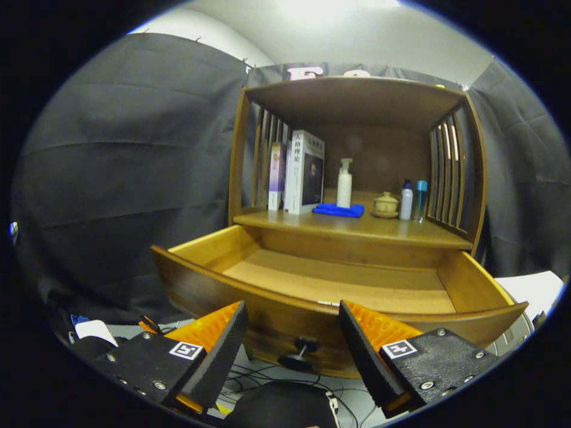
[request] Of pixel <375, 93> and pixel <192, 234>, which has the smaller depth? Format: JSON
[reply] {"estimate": "pixel <375, 93>"}
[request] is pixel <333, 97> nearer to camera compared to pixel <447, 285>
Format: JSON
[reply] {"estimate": false}
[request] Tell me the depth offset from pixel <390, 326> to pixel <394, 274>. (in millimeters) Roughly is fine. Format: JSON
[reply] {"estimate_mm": 286}
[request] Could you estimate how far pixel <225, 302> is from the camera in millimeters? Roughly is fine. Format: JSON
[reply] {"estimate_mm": 195}
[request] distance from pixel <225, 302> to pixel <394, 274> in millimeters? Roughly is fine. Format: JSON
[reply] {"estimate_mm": 366}
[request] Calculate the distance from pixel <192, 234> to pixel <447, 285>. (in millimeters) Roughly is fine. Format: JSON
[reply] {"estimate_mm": 1063}
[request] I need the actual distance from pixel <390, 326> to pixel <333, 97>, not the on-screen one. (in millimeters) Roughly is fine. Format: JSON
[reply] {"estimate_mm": 561}
